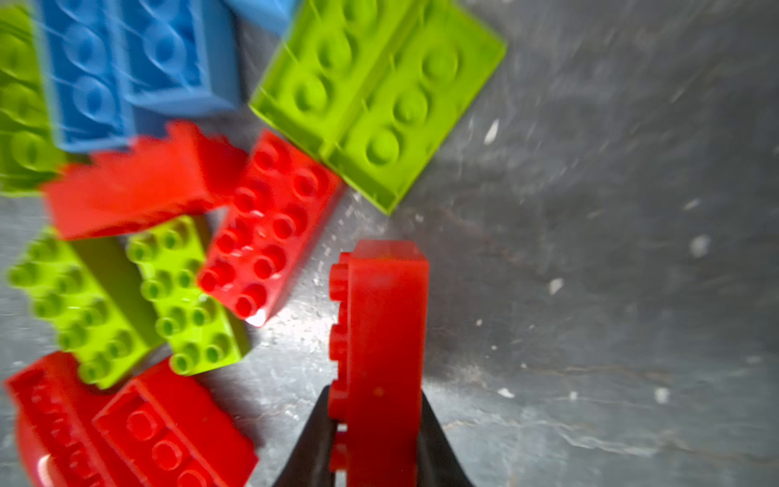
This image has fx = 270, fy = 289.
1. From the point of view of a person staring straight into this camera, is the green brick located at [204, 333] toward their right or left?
Right
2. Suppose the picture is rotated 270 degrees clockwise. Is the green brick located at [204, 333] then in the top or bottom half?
Bottom
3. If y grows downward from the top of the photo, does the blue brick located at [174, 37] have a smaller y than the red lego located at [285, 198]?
Yes
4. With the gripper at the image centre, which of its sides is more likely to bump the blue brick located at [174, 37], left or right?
Left
